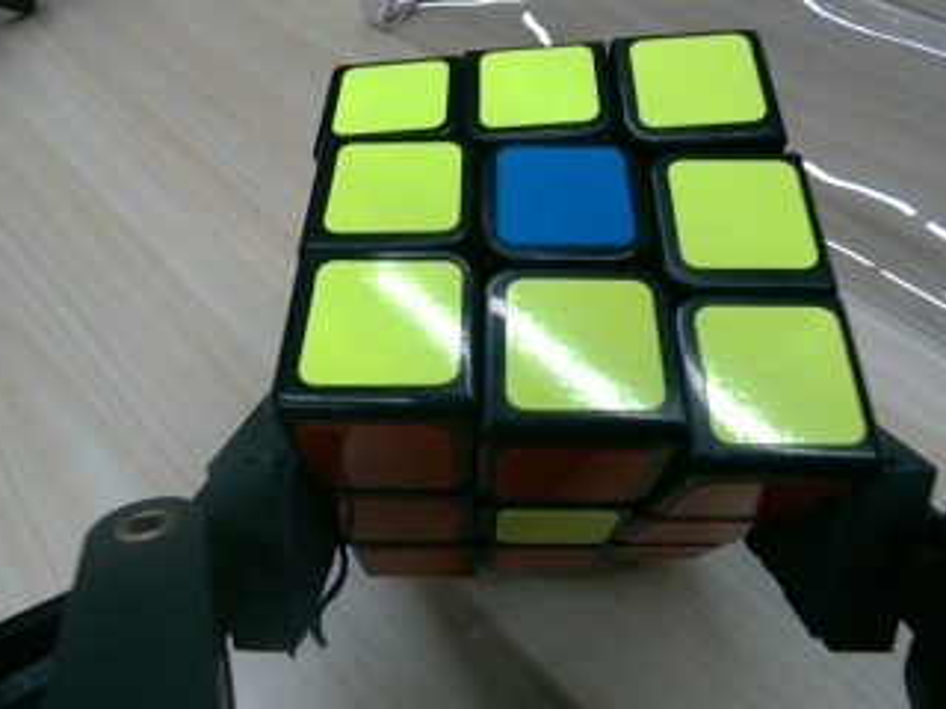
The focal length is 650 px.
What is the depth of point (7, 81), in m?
0.204
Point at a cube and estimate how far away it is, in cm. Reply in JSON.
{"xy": [373, 394], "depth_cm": 5.9}
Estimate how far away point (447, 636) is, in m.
0.113
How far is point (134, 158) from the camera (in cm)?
18.2
